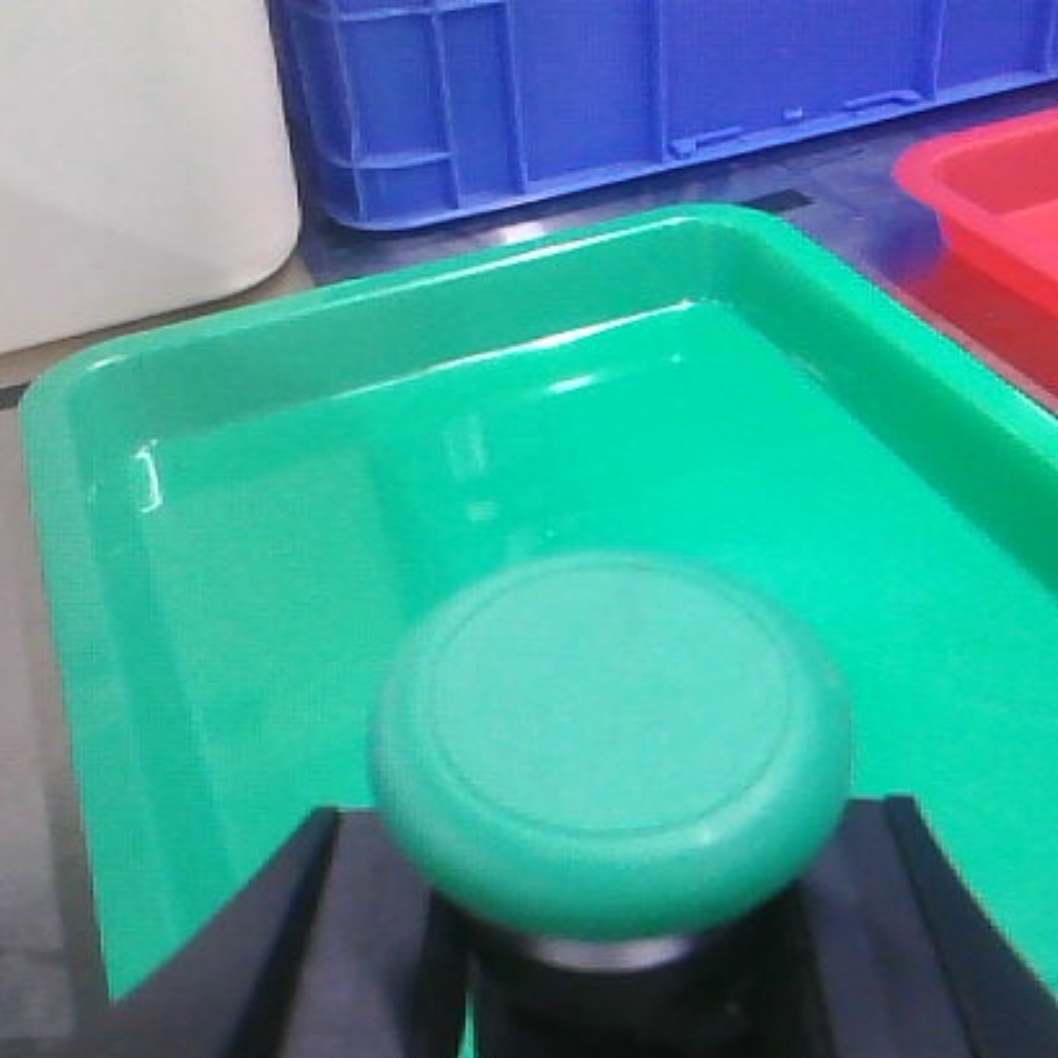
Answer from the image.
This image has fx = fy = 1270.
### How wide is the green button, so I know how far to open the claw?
roughly 3.4 cm

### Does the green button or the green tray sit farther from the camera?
the green tray

